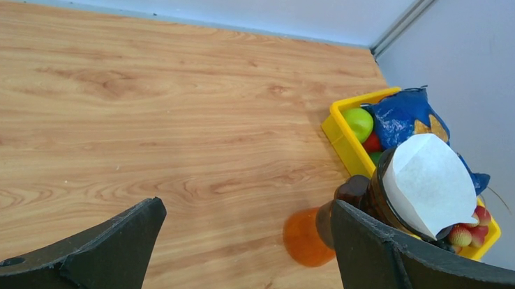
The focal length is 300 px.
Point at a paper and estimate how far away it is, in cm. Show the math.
Position in the image: (426, 179)
Edges: (408, 138), (445, 226)
Apparent size = √((445 − 408)² + (226 − 138)²) = 95 px
True size ≈ 9.1 cm
Distance = focal length × true size / apparent size = 300 × 9.1 / 95 = 28.7 cm
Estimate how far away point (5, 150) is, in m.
0.365
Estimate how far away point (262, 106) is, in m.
0.572
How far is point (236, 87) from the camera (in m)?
0.565
